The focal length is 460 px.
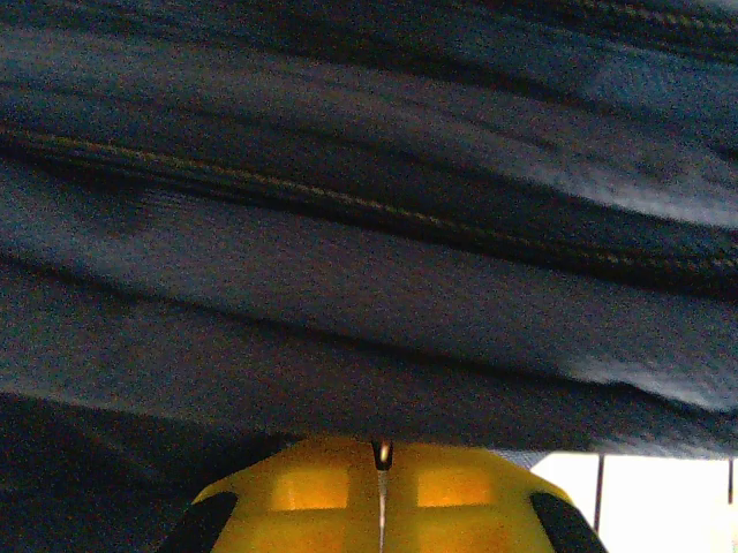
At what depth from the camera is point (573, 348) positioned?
0.08m

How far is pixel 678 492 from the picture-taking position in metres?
0.24

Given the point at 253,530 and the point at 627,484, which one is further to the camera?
the point at 627,484

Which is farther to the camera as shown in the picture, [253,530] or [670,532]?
[670,532]

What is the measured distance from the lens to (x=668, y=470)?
241 millimetres

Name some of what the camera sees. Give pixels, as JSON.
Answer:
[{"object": "dark cloth", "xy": [369, 232]}]

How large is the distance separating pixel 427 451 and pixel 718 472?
272mm

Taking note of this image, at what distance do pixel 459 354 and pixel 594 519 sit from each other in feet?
0.65

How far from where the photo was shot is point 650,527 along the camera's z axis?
23.2 cm

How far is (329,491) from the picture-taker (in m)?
0.07

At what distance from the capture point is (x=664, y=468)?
0.790 ft

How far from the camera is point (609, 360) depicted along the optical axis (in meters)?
0.08

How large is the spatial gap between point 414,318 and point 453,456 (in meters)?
0.02

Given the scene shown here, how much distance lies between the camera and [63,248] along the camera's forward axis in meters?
0.08

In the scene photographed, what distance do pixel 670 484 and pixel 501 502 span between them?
242mm

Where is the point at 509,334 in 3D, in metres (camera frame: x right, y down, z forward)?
(0.025, 0.010, 0.079)

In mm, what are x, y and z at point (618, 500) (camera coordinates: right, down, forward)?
(126, 111, 226)

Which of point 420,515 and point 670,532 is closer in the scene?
point 420,515
